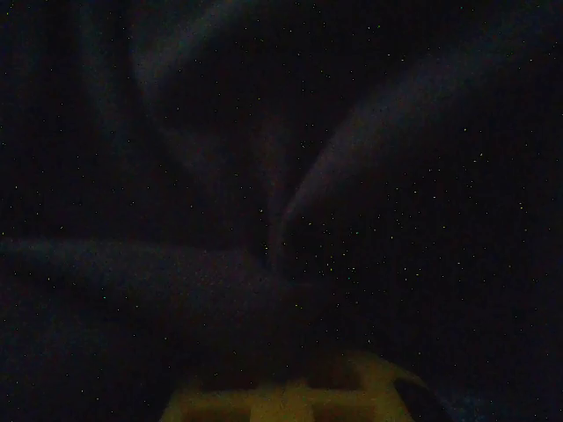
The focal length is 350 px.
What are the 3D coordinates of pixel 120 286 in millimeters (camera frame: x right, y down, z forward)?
(-28, 13, 62)

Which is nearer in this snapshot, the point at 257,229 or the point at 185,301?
the point at 185,301

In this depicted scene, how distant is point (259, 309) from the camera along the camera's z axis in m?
0.063

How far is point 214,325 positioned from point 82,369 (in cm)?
2.3

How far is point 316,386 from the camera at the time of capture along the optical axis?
7.0 cm

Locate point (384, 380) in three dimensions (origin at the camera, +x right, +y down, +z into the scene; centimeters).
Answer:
(2.0, 3.1, 6.3)

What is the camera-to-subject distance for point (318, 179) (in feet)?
0.261

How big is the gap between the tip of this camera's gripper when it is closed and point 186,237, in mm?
39

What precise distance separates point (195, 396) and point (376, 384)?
0.106ft

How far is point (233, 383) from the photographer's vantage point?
66 millimetres

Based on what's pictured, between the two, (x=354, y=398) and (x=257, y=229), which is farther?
(x=257, y=229)

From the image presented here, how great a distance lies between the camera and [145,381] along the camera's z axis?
61 mm

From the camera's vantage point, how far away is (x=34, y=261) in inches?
2.54

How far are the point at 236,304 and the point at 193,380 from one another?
1.7cm

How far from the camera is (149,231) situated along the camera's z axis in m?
0.099

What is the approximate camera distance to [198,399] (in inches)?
2.32

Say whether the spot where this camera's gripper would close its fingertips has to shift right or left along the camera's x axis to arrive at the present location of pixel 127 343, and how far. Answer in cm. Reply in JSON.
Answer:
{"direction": "left", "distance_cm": 2.8}

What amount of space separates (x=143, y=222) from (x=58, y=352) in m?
0.046

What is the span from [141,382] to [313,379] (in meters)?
0.033

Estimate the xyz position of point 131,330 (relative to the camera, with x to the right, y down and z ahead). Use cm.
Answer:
(-2.7, 2.2, 6.3)

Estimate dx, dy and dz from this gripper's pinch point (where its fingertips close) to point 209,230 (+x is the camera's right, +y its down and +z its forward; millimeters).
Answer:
(-20, -30, 1)

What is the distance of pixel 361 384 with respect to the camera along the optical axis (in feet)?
0.215

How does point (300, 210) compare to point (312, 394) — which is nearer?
point (312, 394)

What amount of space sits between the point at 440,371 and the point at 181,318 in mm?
69
